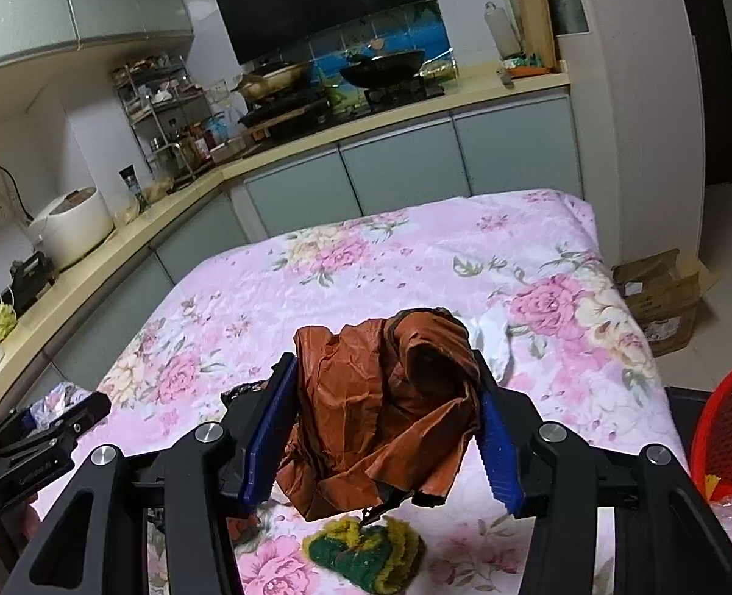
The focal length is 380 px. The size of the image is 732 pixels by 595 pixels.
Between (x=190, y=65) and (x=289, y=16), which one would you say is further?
(x=190, y=65)

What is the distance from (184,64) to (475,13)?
1361 mm

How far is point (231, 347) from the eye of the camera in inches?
16.52

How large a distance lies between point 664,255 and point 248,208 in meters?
1.368

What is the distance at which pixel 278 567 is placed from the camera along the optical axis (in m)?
0.190

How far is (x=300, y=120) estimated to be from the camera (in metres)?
1.204

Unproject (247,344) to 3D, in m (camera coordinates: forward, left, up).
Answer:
(0.413, 0.136, -0.055)

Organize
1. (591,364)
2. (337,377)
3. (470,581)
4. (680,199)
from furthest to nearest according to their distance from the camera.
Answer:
(680,199) > (591,364) > (470,581) > (337,377)

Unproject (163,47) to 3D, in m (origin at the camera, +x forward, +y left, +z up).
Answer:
(1.223, 0.930, 1.092)

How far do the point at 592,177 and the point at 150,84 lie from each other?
1680 mm

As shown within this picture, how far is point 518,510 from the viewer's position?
0.203 ft

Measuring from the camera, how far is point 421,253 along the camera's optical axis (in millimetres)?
441

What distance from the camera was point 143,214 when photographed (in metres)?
1.101

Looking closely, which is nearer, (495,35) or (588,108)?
(588,108)

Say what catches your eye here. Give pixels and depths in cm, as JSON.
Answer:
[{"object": "cardboard box", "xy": [659, 296], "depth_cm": 77.4}, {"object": "rice cooker", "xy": [71, 226], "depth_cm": 85.9}, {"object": "crumpled brown bag", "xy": [385, 406], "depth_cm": 9.6}]

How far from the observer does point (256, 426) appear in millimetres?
82

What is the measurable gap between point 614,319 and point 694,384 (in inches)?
34.74

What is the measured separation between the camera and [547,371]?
24.4 centimetres
